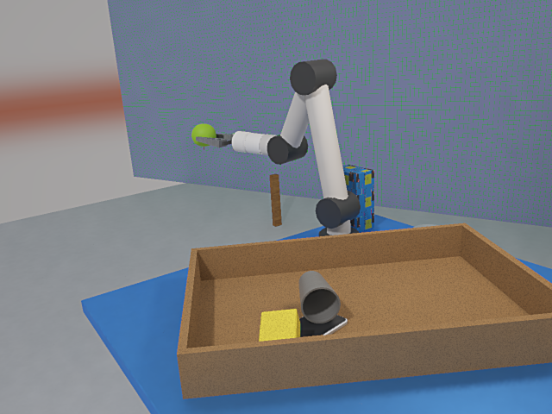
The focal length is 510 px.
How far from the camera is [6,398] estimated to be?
2220 millimetres

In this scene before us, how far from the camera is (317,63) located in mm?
1139

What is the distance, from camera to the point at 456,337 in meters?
0.744

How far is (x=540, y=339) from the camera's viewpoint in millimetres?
759

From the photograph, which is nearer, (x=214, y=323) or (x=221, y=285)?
(x=214, y=323)

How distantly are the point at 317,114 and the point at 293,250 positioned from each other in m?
0.315

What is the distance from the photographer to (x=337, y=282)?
3.454 ft

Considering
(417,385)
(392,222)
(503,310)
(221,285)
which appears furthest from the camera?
(392,222)

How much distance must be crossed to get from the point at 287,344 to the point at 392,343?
0.150 m

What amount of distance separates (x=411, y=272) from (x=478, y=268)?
0.132 meters

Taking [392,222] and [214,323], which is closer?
[214,323]

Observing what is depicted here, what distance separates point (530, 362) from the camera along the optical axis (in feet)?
2.525

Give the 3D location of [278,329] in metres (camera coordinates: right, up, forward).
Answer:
(0.003, -0.191, 0.788)

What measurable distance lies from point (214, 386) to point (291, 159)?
0.711m

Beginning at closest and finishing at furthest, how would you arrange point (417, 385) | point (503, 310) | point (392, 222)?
point (417, 385), point (503, 310), point (392, 222)

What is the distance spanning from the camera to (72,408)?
2135 mm

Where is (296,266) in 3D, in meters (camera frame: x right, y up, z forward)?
(0.044, -0.131, 1.109)

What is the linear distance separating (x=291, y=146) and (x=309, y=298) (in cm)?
47.1

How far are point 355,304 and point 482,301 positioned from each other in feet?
0.745

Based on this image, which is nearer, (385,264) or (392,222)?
(385,264)

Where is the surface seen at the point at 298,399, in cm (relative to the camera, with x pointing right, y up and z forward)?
(3.2, -27.2, 71.7)

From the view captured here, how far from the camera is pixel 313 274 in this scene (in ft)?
3.075

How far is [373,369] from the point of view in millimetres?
745
